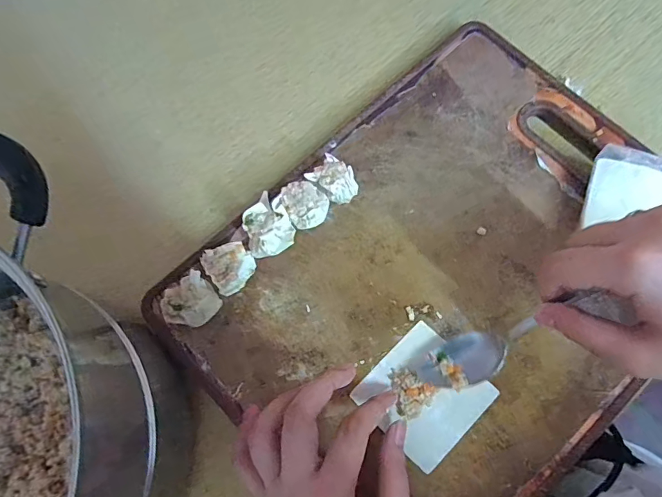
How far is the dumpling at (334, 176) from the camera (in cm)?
33.4
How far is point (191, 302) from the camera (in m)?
0.300
